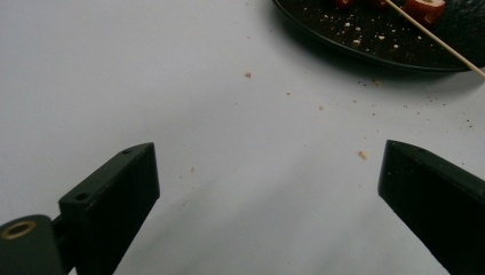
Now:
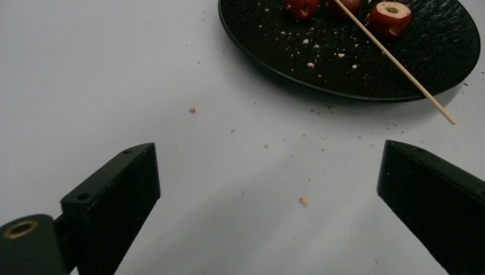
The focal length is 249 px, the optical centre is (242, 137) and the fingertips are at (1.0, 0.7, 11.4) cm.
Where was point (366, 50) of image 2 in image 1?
[403, 35]
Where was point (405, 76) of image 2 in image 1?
[446, 52]
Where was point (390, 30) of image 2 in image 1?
[426, 17]
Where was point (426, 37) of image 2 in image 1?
[456, 27]
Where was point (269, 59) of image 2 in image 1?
[318, 30]
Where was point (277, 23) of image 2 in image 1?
[319, 8]
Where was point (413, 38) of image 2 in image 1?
[444, 28]
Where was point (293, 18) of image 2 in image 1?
[333, 6]
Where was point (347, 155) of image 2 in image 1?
[396, 120]
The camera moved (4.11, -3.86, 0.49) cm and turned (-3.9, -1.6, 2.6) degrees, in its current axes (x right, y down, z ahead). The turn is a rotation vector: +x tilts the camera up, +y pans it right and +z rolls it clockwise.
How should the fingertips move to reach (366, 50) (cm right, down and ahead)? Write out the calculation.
Match in image 1: (403, 35)
Lens distortion: small
Corrected for the turn = (403, 35) rotated by (3.9, 1.6, -2.6) degrees = (413, 5)
Parallax in x = 413 - 366 = 47 px
Pixels from centre = 413 - 242 = 171 px
Depth = (focal length * move right - pixels from centre * move ahead) / parallax = (249 * 4.11 - 171 * 0.49) / 47 = (1023.39 - 83.79) / 47 = 939.6 / 47 = 20.0 cm
Right of the camera = (x - centre x) * depth / focal length = (366 - 242) * 20.0 / 249 = 10.0 cm
Down from the camera = (y - centre y) * depth / focal length = (50 - 137) * 20.0 / 249 = -7.0 cm
From the fingertips = (right, down, depth) - fingertips = (10.0, -7.0, 20.0) - (1.0, 0.7, 11.4) = (9.0, -7.7, 8.6) cm
Is that point where the fingertips would close? no
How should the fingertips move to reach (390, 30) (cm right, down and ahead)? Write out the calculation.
Match in image 1: (426, 17)
Lens distortion: small
Corrected for the turn = (426, 17) rotated by (3.9, 1.6, -2.6) degrees = (438, -17)
Parallax in x = 438 - 390 = 48 px
Pixels from centre = 438 - 242 = 196 px
Depth = (focal length * move right - pixels from centre * move ahead) / parallax = (249 * 4.11 - 196 * 0.49) / 48 = (1023.39 - 96.04) / 48 = 927.35 / 48 = 19.3 cm
Right of the camera ~ 11.6 cm
Down from the camera ~ -8.4 cm
From the fingertips = (right, down, depth) - fingertips = (11.6, -8.4, 19.3) - (1.0, 0.7, 11.4) = (10.6, -9.1, 7.9) cm
Is that point where the fingertips would close? no
